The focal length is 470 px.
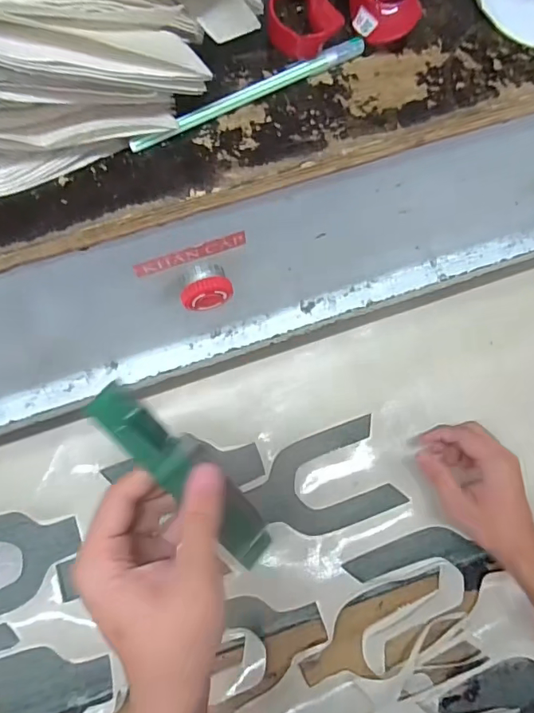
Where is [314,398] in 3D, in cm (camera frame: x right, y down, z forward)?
(5.6, 4.9, 55.2)

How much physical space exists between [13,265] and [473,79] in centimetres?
29.9

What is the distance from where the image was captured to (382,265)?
0.479m

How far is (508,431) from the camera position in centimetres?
52.9

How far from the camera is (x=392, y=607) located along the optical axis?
48.8 centimetres

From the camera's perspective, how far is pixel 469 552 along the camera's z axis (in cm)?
49.3

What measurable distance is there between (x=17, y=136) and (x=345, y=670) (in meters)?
0.529

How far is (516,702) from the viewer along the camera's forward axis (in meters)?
0.457

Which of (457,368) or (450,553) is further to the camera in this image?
(457,368)

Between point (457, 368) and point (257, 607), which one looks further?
point (457, 368)

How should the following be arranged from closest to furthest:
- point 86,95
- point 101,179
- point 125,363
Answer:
point 86,95
point 101,179
point 125,363

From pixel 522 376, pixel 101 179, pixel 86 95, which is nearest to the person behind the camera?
pixel 86 95

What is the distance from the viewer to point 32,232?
26.0 cm

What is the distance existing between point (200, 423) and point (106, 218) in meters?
0.297

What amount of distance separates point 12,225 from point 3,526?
39.5cm

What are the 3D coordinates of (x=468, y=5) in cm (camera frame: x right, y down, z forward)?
(13.3, -23.1, 30.9)

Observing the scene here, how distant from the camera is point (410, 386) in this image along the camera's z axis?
557 millimetres

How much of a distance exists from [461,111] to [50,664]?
60.3 cm

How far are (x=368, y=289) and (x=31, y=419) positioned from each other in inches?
14.16

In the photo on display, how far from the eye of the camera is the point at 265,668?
472mm

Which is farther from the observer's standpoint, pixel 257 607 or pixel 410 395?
pixel 410 395

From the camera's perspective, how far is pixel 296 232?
463 millimetres

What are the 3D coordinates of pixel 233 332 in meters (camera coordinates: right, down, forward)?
(-0.033, -0.024, 0.470)
